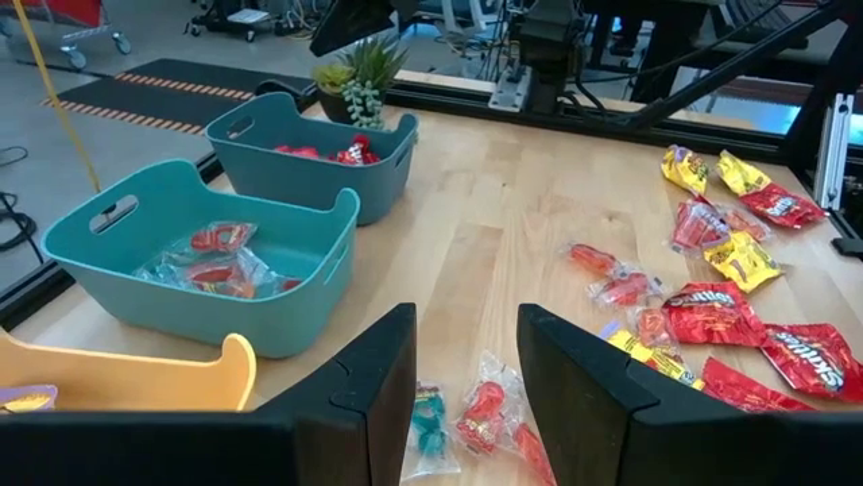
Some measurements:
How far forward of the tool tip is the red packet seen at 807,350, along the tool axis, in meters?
0.197 m

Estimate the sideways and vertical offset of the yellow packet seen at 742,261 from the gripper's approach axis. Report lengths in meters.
Right by 0.285 m, down by 0.100 m

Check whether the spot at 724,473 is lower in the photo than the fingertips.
Yes

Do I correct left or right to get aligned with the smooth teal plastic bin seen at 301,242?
Left

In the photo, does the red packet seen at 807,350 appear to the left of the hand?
No

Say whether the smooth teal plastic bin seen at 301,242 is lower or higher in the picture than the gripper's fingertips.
Higher

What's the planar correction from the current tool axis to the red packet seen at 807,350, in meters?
Right by 0.283 m, down by 0.137 m

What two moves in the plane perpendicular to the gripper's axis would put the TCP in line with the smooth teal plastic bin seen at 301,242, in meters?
Left by 0.135 m, down by 0.079 m

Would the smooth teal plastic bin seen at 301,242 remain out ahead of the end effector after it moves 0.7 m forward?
No

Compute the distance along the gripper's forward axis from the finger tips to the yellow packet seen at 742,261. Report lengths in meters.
0.292 m

